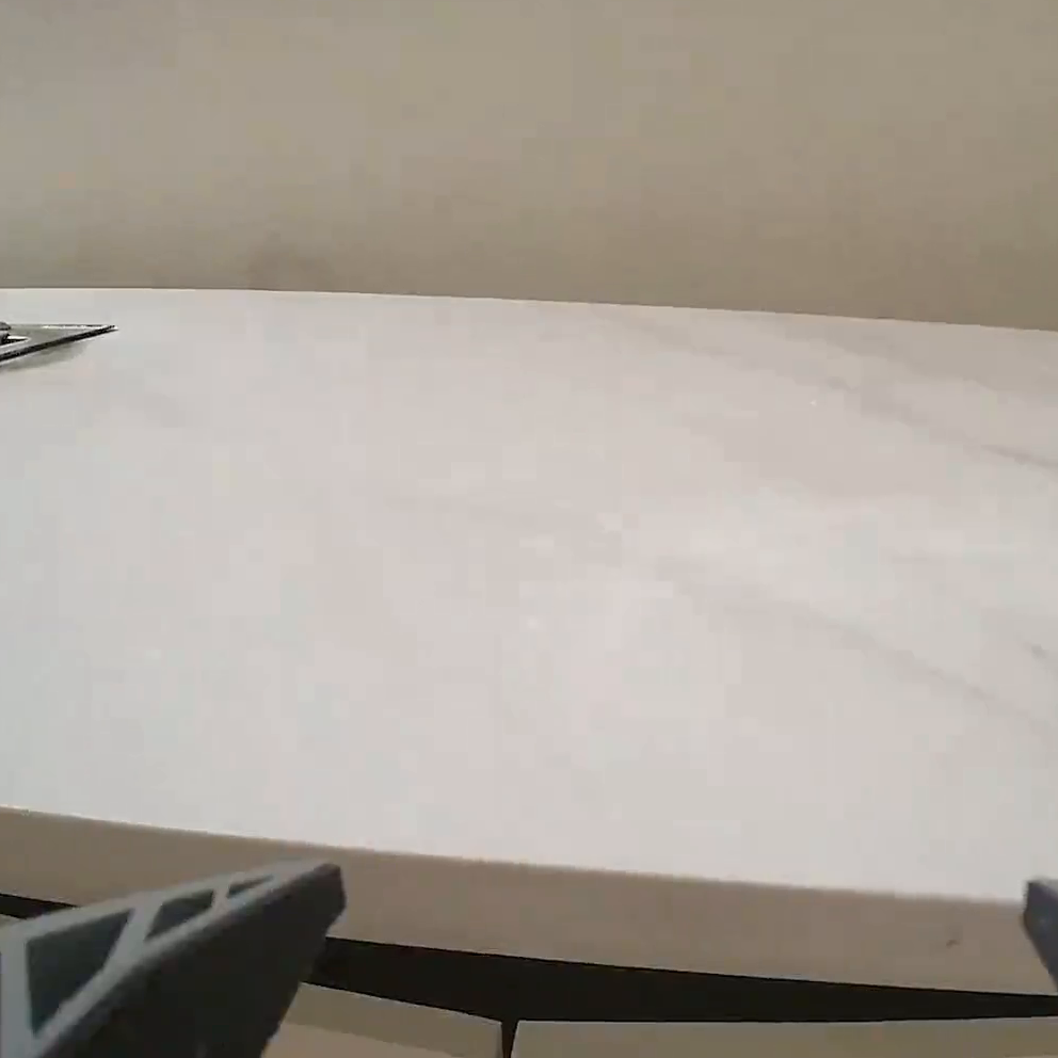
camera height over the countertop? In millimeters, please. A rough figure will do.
107 mm

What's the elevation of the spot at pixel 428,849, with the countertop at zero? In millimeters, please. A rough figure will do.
0 mm

